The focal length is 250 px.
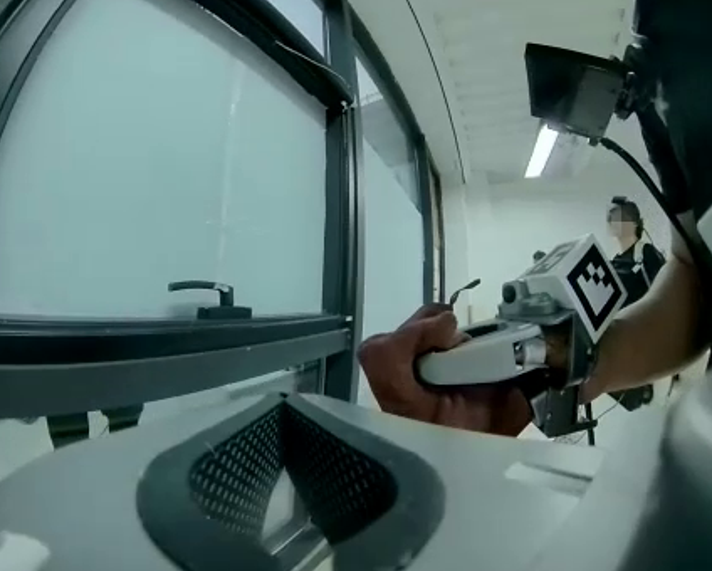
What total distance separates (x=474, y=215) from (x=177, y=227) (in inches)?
130.77

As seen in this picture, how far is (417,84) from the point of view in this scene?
1.65 meters

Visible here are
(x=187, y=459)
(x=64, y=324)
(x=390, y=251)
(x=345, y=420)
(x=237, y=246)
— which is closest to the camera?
(x=187, y=459)

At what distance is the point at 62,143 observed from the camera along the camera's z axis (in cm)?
16.8

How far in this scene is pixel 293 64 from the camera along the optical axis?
58.3 centimetres

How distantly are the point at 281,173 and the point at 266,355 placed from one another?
0.45 meters

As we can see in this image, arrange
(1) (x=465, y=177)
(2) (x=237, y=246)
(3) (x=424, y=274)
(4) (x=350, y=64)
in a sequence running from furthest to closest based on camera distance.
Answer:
(1) (x=465, y=177), (3) (x=424, y=274), (4) (x=350, y=64), (2) (x=237, y=246)

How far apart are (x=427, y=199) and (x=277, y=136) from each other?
6.017ft

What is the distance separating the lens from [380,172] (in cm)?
122.6

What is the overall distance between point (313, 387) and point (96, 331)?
693 mm

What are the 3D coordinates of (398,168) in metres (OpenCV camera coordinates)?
(0.293, -0.730, 1.557)

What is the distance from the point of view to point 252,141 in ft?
1.65

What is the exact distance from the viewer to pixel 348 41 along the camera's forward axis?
0.79 m

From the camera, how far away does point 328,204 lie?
0.79 metres

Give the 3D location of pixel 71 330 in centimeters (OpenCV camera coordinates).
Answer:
(-31.6, 5.8, 17.2)

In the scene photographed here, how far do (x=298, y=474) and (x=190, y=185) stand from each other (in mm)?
467

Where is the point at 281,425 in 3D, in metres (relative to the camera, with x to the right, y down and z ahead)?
(-0.029, 0.060, 0.096)

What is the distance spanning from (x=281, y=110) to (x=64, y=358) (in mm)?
731

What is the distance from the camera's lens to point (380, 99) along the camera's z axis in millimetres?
1325

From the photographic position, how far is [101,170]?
0.23 metres

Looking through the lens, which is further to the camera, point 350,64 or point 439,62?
point 439,62

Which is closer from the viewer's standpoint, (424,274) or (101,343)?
(101,343)

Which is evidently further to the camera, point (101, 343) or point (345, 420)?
point (101, 343)
